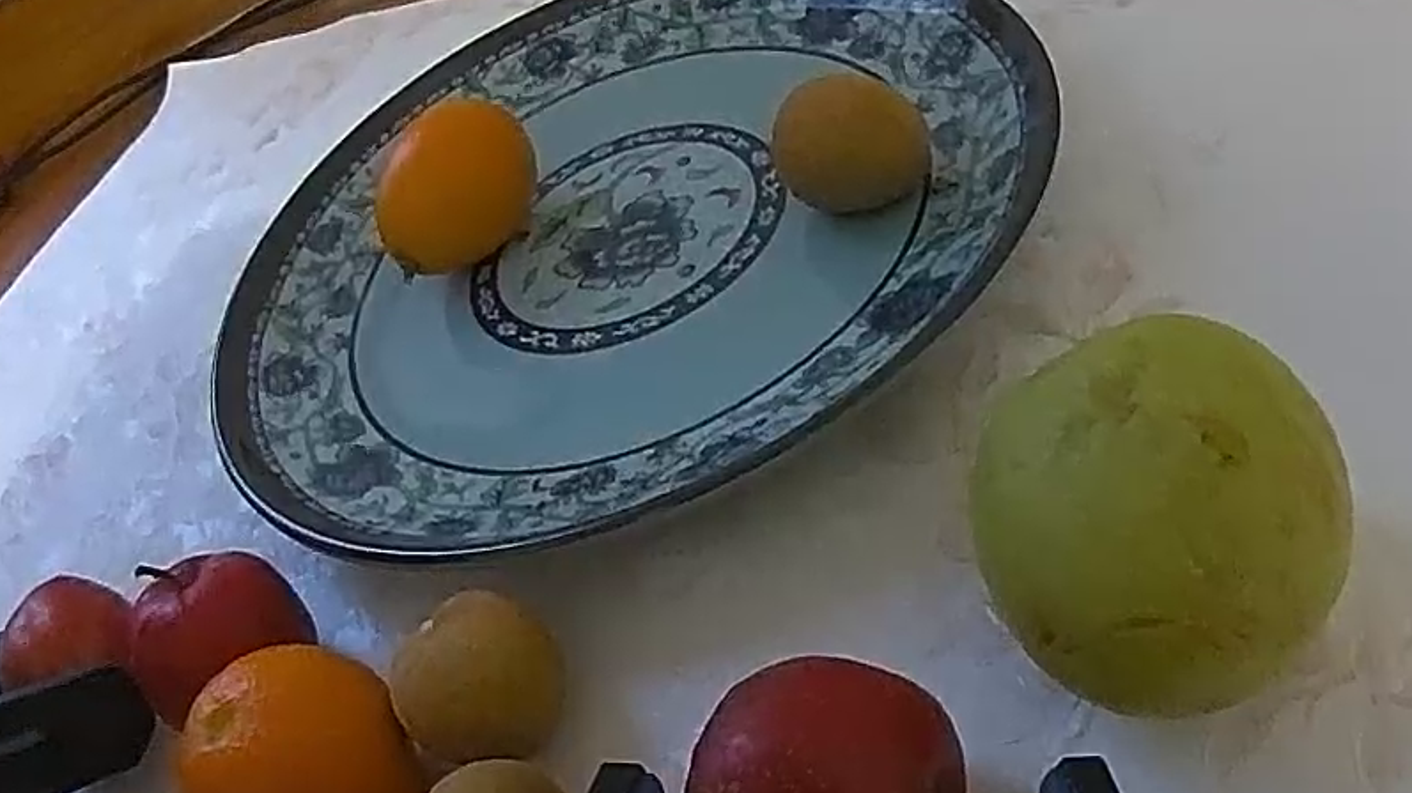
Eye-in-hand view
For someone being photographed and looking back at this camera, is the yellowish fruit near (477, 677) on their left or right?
right
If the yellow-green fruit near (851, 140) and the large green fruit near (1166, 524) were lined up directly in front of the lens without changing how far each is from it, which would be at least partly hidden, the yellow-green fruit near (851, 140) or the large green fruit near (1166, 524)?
the yellow-green fruit
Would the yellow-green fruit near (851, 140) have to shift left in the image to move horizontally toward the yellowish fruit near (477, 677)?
yes
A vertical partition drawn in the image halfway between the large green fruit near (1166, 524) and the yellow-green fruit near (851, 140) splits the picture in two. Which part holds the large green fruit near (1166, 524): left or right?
right
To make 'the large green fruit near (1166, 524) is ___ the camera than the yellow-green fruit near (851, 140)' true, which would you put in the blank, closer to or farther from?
closer to
